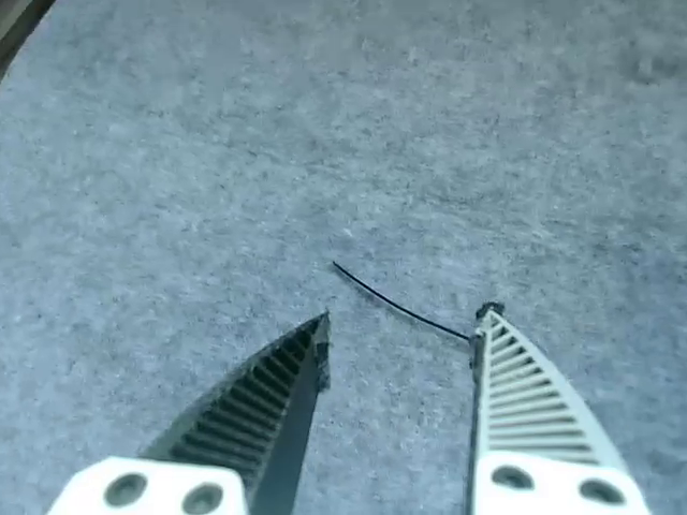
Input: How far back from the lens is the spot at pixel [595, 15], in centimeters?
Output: 24.5 cm.
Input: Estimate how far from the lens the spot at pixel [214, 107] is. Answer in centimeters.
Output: 29.6 cm.
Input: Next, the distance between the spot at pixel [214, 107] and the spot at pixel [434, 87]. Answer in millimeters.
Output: 133 mm.
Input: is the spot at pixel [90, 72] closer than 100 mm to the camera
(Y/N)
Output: N.
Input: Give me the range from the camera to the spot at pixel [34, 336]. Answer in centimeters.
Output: 27.5 cm.
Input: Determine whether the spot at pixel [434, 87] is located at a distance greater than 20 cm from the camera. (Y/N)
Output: Y.
